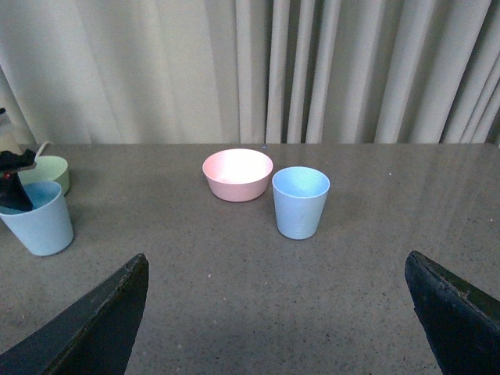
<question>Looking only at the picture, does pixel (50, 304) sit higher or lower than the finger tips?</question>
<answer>Pixel (50, 304) is lower in the picture.</answer>
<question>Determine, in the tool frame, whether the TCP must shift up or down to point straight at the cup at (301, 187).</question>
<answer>Go down.</answer>
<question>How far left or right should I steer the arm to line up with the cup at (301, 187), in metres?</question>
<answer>About 0.066 metres right, I think.</answer>
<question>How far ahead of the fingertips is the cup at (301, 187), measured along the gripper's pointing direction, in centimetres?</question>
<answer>Still 32.5 centimetres.</answer>
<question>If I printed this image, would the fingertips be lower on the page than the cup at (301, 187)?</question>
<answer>Yes.</answer>
